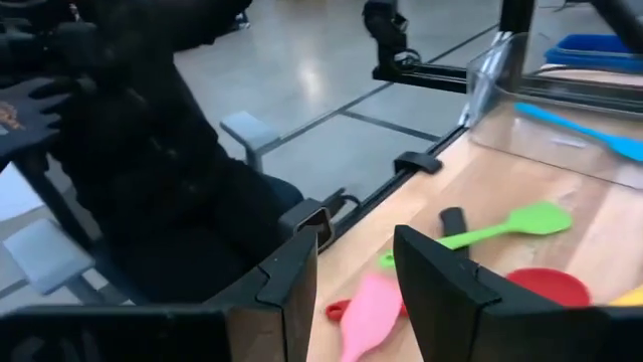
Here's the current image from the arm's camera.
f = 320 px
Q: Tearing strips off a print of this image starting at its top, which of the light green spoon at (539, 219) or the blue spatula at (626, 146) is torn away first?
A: the blue spatula
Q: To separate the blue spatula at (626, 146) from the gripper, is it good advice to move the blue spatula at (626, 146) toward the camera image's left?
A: no
